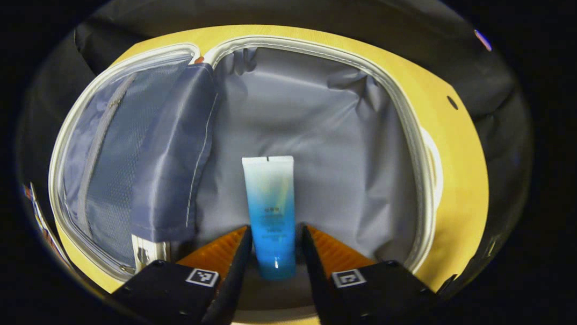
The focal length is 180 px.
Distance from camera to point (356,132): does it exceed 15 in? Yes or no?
No
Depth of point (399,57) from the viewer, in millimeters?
Roughly 289 mm from the viewpoint.
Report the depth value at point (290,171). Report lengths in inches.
Approximately 5 in.
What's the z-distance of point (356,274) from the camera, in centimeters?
6 cm, roughly.
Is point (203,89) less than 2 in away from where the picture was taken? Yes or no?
No
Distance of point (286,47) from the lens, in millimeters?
I'd estimate 150 mm.
